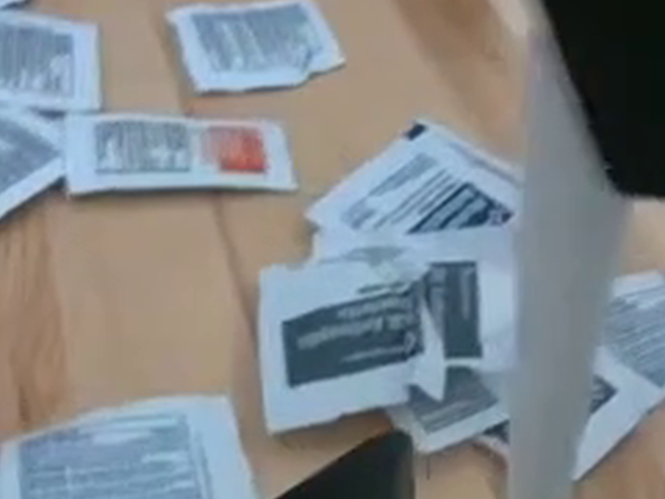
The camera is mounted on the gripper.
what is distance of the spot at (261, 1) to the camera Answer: 35.1 cm
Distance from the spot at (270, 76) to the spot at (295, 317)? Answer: 11.3 cm
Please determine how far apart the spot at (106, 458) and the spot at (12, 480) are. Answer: 1.9 cm
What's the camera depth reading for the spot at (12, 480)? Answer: 20.4 cm
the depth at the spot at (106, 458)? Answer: 21.0 cm
